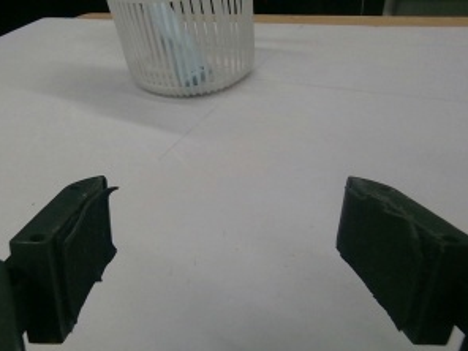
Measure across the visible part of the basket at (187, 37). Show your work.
Real size ≈ 11.7 cm
Edges: (122, 48), (252, 48)
Size in the image = 252 - 122 = 130 px
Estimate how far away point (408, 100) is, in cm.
25.3
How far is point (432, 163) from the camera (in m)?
0.20
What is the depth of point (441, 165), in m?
0.20
